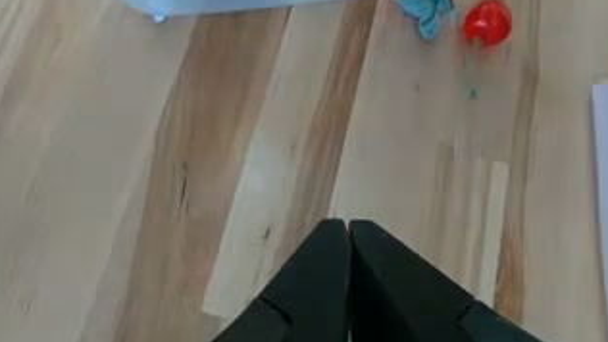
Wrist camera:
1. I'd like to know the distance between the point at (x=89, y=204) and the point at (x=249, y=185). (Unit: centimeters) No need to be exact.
7 cm
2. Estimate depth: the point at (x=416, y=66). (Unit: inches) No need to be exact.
13 in
